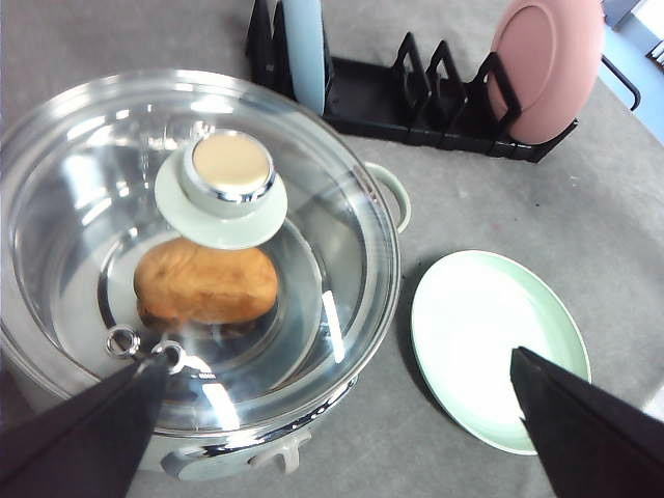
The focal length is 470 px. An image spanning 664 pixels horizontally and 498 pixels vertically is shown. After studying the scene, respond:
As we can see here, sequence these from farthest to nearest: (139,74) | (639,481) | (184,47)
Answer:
(184,47), (139,74), (639,481)

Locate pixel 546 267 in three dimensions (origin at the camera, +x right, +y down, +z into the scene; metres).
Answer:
(0.244, 0.023, 0.574)

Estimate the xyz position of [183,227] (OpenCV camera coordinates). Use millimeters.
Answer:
(-84, -11, 246)

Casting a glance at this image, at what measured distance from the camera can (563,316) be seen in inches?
20.13

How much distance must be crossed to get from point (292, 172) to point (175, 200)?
0.142 m

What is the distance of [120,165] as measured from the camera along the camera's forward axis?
1.081 feet

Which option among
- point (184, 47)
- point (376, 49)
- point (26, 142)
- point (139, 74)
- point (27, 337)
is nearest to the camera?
point (27, 337)

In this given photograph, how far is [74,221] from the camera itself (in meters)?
0.314

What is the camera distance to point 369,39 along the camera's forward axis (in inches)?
26.94

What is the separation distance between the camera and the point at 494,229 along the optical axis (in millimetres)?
576

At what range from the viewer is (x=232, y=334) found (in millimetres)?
359

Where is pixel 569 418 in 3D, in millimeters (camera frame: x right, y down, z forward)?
(42, 32, 89)

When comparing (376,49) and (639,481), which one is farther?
(376,49)

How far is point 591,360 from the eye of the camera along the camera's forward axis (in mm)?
525

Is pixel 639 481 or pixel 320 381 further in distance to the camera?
pixel 320 381

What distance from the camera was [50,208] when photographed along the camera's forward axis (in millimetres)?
287

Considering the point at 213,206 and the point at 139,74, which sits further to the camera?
the point at 139,74

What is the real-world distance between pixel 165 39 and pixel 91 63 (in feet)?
0.299

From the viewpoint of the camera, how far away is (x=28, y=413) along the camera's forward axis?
321 mm

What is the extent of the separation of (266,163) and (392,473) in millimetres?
279

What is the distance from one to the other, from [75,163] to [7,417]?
0.178 m

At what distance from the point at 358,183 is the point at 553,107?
1.013ft

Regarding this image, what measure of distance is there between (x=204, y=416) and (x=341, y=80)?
1.568 ft
